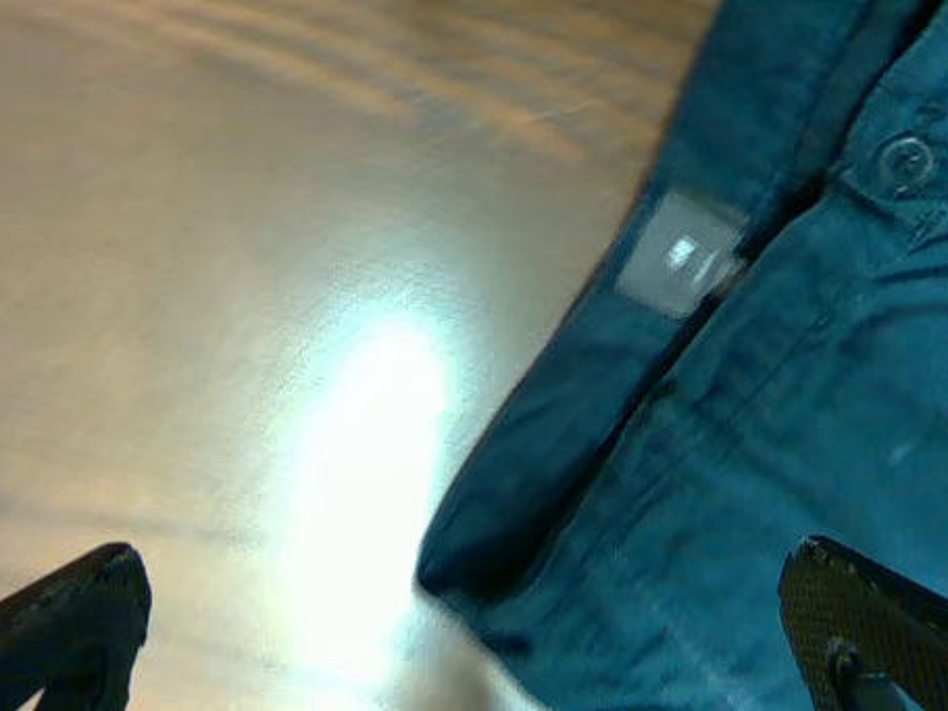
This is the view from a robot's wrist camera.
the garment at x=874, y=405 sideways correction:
Right 15 cm.
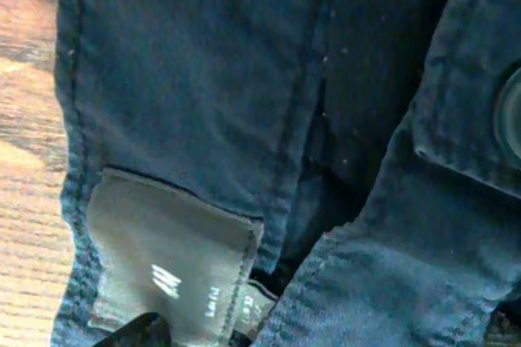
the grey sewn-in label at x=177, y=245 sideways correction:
Left 3 cm.
